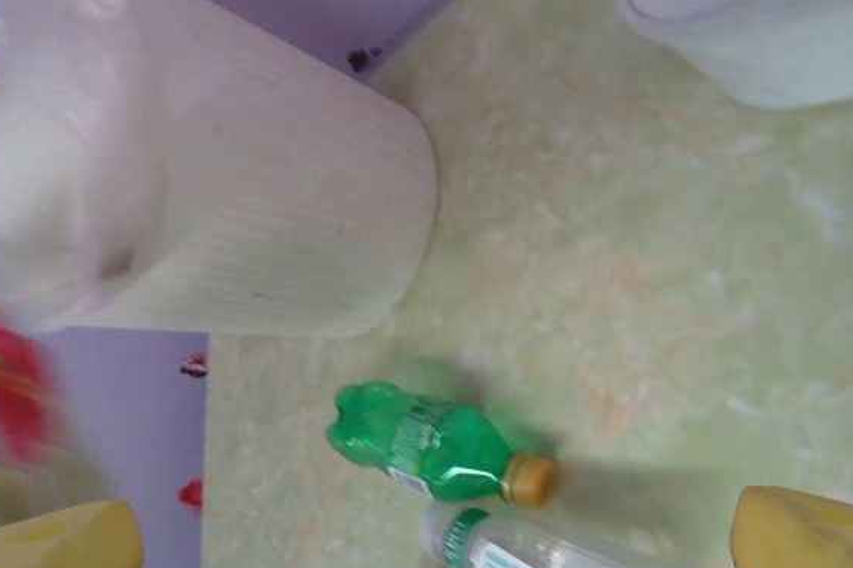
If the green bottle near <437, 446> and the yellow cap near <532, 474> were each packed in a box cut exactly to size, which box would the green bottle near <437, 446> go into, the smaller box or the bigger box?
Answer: The bigger box.
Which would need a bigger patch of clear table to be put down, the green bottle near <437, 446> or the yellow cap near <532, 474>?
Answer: The green bottle.
